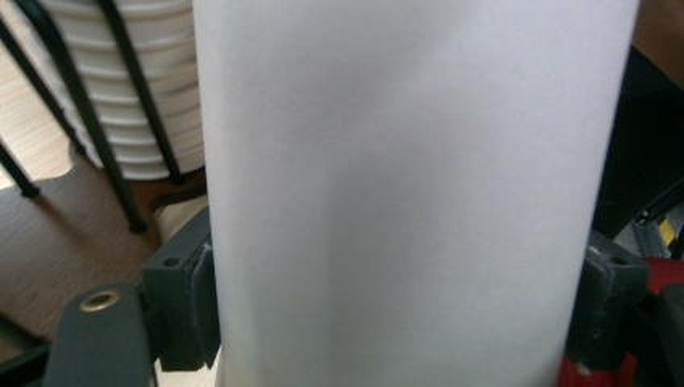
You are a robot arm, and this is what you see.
Distance of pixel (379, 342) from camera < 100 mm? Answer yes or no.

Yes

Distance of pixel (142, 176) from camera < 100 mm? Answer yes or no.

No

Distance of pixel (84, 97) from camera < 60 mm? Answer yes or no.

No

Distance of pixel (421, 371) from camera < 100 mm? Answer yes or no.

Yes

Distance of pixel (639, 300) from camera < 29 mm? Answer yes or no.

No

Distance of pixel (275, 336) from camera < 30 mm? Answer yes or no.

No

